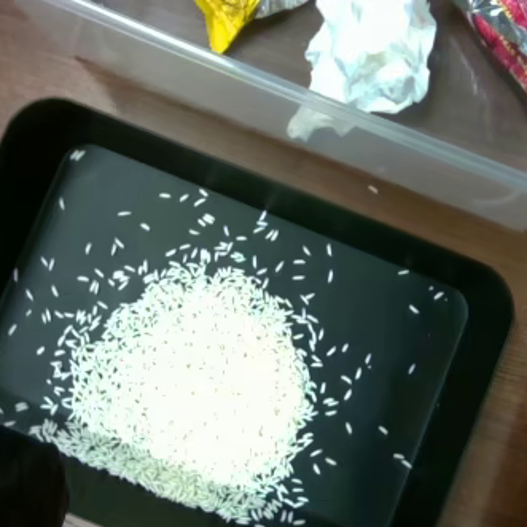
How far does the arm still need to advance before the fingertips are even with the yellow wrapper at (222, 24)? 25.1 cm
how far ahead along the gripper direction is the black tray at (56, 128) 20.8 cm
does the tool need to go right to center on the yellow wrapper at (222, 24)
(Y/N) N
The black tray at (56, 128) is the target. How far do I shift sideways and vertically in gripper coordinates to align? Left: 13.8 cm; up: 2.9 cm
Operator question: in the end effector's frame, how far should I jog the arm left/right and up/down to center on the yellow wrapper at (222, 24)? Left: 5.5 cm; up: 7.8 cm
